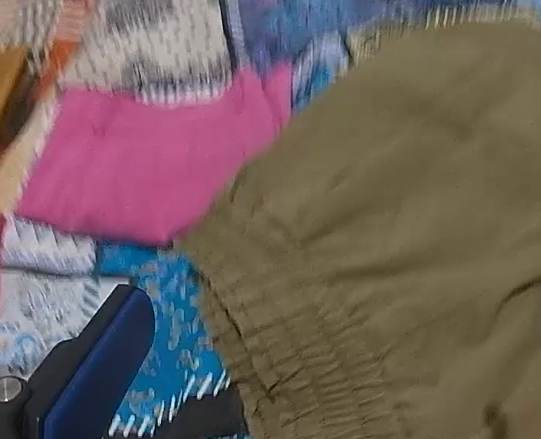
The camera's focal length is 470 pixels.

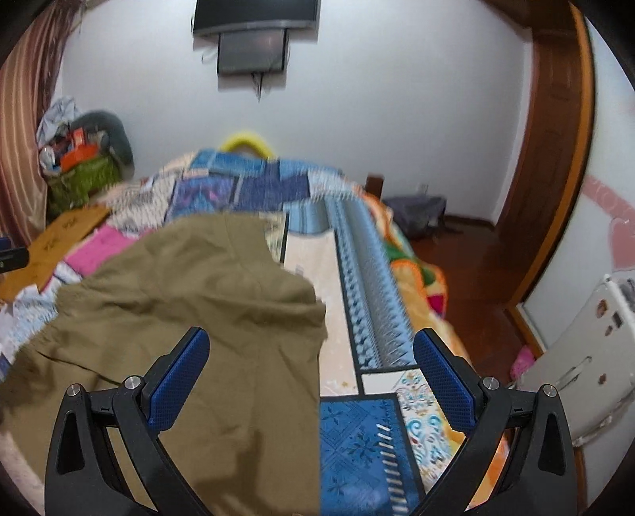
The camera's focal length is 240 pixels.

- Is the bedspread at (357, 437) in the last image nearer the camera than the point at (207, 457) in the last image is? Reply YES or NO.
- NO
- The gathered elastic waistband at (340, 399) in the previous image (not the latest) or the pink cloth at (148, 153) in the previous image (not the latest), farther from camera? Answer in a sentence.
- Of the gathered elastic waistband at (340, 399) in the previous image (not the latest) and the pink cloth at (148, 153) in the previous image (not the latest), the more remote from the camera is the pink cloth.
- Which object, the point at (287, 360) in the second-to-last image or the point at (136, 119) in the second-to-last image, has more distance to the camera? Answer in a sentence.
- Between the point at (287, 360) in the second-to-last image and the point at (136, 119) in the second-to-last image, the object deeper in the scene is the point at (136, 119) in the second-to-last image.
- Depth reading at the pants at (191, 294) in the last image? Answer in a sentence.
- The camera's distance to the pants at (191, 294) in the last image comes out to 24.9 cm.
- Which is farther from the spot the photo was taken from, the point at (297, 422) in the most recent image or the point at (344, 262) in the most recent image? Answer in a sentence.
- Out of the point at (297, 422) in the most recent image and the point at (344, 262) in the most recent image, the one further from the camera is the point at (344, 262) in the most recent image.
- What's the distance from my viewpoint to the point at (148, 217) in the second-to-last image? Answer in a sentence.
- Measured from the camera, the point at (148, 217) in the second-to-last image is 37.7 cm away.
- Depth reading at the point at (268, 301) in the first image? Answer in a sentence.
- The depth of the point at (268, 301) in the first image is 22.7 cm.
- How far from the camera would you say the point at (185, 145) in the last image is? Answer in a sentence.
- The range from the camera to the point at (185, 145) in the last image is 133.2 cm.
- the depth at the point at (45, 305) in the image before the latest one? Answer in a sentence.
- Along the camera's viewing axis, the point at (45, 305) in the image before the latest one is 33.6 cm out.
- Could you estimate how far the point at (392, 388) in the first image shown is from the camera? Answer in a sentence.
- The depth of the point at (392, 388) in the first image shown is 18.3 cm.
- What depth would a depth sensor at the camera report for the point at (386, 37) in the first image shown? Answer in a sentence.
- The photo places the point at (386, 37) in the first image shown at a depth of 37.2 cm.
